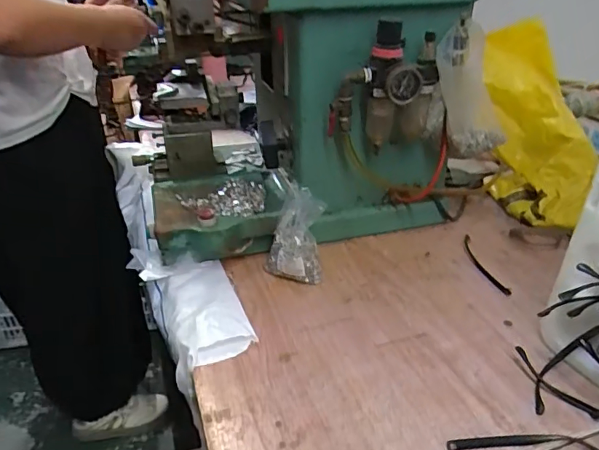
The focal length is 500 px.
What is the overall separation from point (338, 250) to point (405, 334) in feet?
0.628

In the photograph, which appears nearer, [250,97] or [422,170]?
[422,170]

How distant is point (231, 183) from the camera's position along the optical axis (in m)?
0.744

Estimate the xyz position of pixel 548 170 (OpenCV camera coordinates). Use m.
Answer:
(0.379, -0.084, 0.762)

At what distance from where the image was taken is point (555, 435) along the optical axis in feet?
1.429

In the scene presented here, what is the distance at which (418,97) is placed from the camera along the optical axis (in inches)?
24.33

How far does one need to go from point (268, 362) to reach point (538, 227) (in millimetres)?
468

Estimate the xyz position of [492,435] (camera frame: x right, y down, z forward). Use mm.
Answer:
(169, 184, 434)

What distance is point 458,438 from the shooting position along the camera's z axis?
17.06 inches

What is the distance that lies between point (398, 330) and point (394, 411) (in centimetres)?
11.7

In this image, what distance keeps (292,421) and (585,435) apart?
25.8cm

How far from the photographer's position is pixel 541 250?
2.275 feet

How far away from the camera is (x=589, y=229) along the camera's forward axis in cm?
46.3

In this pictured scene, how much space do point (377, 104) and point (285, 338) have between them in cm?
30.3

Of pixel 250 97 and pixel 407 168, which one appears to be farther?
pixel 250 97

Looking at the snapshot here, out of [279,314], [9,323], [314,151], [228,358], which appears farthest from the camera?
[9,323]

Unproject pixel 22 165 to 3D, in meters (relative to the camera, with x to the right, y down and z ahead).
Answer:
(-0.504, -0.108, 0.900)

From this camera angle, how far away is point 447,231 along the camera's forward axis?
0.745 meters

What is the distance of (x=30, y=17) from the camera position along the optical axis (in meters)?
0.702

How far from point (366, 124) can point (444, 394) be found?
33.4cm

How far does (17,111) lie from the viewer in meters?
0.851

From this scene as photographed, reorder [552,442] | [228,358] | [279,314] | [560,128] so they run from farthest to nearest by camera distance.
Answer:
1. [560,128]
2. [279,314]
3. [228,358]
4. [552,442]

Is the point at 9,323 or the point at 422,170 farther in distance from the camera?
the point at 9,323
